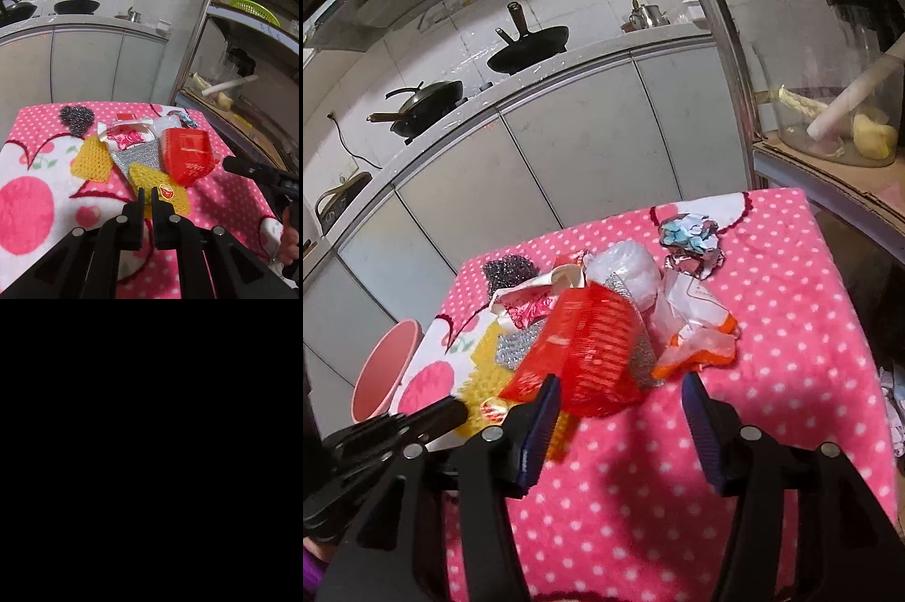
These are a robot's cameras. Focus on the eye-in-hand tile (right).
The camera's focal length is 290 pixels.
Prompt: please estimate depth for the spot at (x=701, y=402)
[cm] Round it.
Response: 9 cm, roughly.

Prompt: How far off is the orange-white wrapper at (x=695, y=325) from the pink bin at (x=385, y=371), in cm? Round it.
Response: The distance is about 59 cm.

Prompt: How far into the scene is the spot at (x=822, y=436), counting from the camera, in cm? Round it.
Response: 11 cm.

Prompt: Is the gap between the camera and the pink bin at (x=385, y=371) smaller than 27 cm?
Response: No.

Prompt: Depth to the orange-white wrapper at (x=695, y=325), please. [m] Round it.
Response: Around 0.17 m.

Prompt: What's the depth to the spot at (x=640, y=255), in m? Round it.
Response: It's 0.22 m away.

